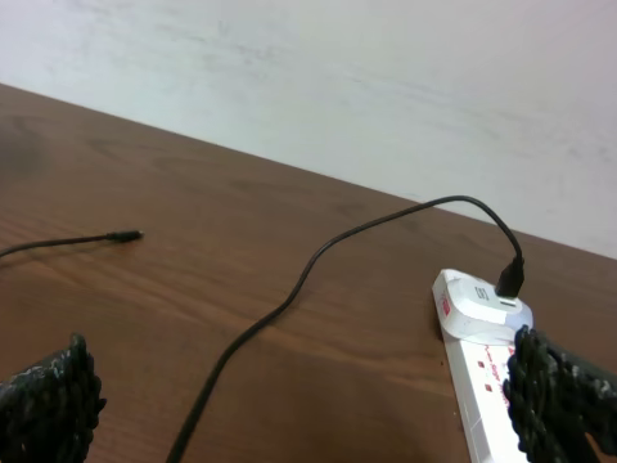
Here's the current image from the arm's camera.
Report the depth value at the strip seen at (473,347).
It's 34.1 centimetres away.
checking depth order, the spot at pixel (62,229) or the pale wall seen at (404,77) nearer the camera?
The spot at pixel (62,229) is closer to the camera.
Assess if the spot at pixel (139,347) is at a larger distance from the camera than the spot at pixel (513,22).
No
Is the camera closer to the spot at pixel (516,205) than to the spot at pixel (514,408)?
No
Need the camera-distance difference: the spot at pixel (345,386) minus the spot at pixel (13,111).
Just about -24.6 centimetres.
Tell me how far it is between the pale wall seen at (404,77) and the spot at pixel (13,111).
Approximately 52.7 centimetres.
